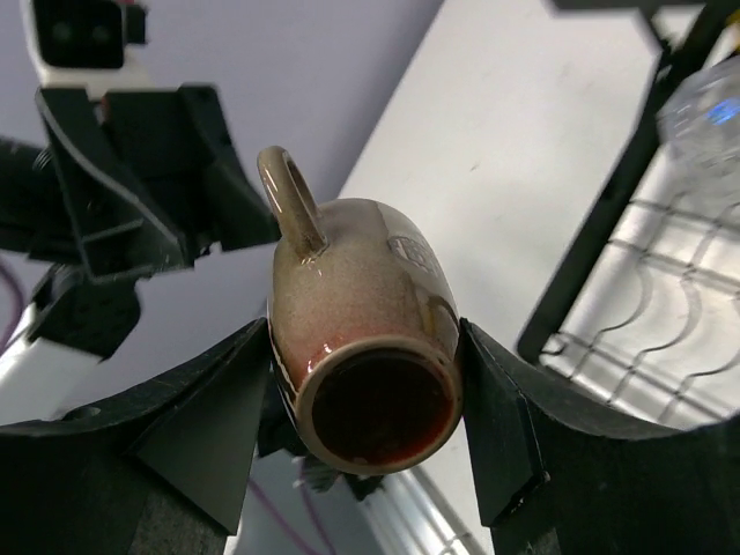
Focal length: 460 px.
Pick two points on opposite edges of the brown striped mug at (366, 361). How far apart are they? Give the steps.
Actual size ~ 8.8 cm
Opposite edges: (355, 199), (374, 474)
Apparent size = sqrt((374 - 355)**2 + (474 - 199)**2) = 276 px
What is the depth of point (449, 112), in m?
0.597
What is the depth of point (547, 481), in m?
0.068
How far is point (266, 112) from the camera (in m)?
0.647
